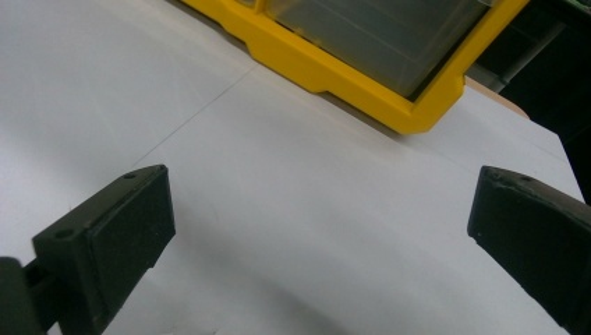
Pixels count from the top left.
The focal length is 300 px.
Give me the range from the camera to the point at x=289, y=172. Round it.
16 cm.
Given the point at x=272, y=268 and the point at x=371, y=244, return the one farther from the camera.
The point at x=371, y=244.
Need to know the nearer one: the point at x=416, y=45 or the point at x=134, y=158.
The point at x=134, y=158.
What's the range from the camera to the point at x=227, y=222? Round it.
13 cm.
